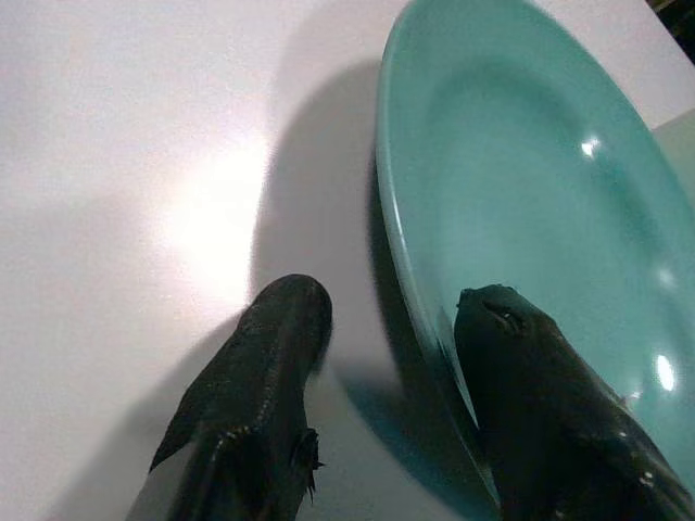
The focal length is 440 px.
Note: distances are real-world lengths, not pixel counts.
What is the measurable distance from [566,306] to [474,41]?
101 millimetres

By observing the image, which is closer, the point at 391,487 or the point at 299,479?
the point at 299,479

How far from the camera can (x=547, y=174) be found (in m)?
0.186

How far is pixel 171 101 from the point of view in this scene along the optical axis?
0.111 metres

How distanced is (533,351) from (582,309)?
0.116 metres

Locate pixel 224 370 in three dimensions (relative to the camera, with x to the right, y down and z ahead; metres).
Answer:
(-0.020, 0.017, 0.068)

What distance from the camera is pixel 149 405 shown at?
0.282ft

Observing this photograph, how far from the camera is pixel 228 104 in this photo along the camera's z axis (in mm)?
119

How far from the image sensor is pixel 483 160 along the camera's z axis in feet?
0.524

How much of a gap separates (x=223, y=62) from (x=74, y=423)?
0.098 meters

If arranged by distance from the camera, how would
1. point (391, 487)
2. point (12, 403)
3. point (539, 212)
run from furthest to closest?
point (539, 212) → point (391, 487) → point (12, 403)

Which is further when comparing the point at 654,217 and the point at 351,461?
the point at 654,217

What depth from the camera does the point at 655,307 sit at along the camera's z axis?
19.7cm

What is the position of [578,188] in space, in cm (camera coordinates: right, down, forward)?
(10.1, -3.3, 19.6)

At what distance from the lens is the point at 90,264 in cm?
8.9

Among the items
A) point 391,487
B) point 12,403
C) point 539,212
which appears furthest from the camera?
point 539,212

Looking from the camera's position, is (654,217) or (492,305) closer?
(492,305)

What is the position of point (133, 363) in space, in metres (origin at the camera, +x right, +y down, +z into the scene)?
(-0.044, 0.020, 0.087)

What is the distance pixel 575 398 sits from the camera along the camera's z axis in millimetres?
63

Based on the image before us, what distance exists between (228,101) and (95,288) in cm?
6.1

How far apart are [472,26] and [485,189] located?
55 millimetres

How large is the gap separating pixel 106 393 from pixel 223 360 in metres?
0.031

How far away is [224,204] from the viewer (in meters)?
0.108
